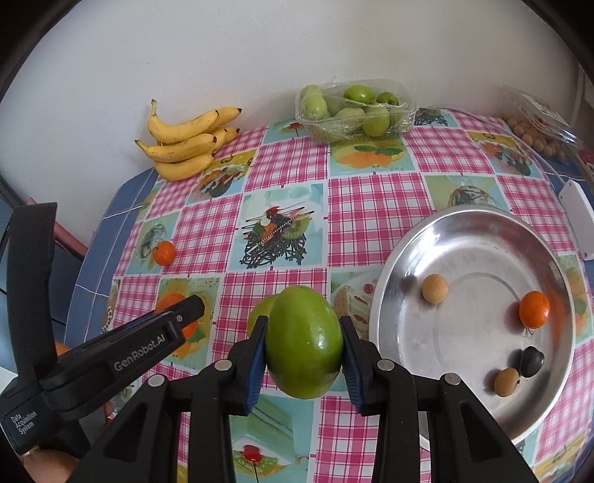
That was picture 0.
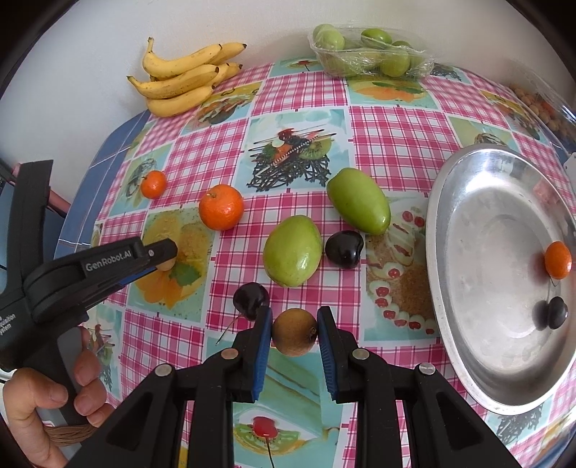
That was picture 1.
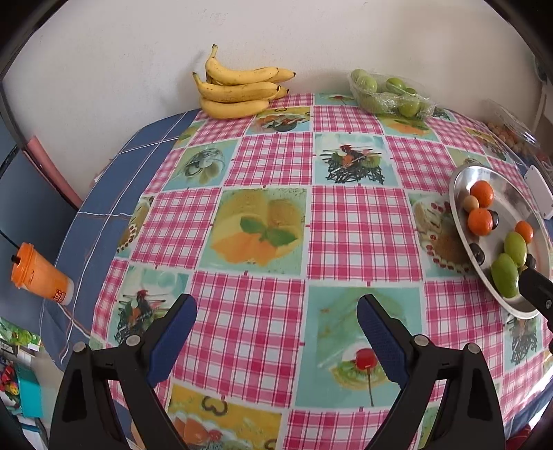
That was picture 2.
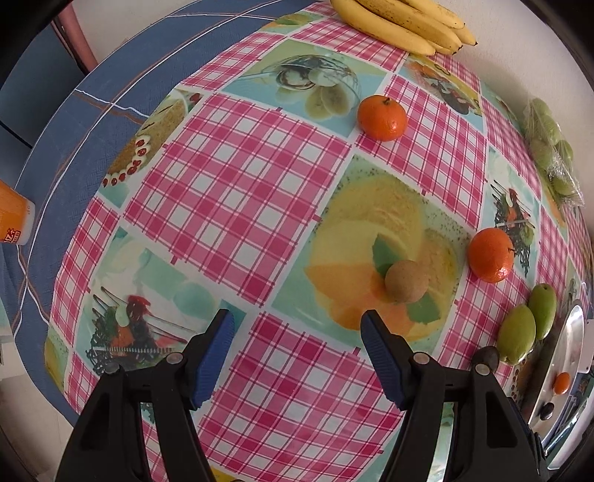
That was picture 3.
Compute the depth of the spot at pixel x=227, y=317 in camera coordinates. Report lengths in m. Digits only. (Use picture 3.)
0.104
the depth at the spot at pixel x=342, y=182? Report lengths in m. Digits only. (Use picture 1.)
0.145
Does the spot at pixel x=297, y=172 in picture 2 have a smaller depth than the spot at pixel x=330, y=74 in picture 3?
No.
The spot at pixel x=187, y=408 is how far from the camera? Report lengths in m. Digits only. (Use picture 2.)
0.145
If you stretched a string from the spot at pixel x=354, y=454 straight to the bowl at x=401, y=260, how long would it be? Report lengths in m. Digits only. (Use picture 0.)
0.178
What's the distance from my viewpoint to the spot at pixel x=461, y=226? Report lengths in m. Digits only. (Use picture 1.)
0.144
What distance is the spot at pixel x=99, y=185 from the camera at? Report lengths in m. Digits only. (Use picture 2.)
0.408
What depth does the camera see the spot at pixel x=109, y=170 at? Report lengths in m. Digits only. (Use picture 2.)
0.434
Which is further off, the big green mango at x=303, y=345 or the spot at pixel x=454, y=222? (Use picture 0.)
spot at pixel x=454, y=222
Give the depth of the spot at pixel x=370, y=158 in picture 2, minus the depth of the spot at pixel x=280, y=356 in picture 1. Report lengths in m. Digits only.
0.123
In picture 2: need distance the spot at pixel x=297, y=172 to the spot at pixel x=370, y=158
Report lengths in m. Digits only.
0.112
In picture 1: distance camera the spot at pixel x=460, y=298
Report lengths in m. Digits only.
0.129
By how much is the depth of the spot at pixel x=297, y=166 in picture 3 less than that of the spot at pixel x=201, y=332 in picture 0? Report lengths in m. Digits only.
0.097
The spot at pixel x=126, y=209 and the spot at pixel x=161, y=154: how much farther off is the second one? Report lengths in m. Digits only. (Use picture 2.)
0.074
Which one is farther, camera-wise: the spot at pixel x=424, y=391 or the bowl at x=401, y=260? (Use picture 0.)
bowl at x=401, y=260
